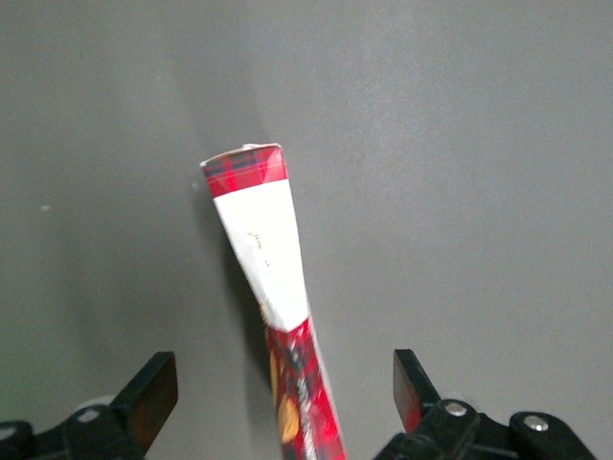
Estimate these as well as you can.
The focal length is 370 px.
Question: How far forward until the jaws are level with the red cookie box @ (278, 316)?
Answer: 2.7 cm

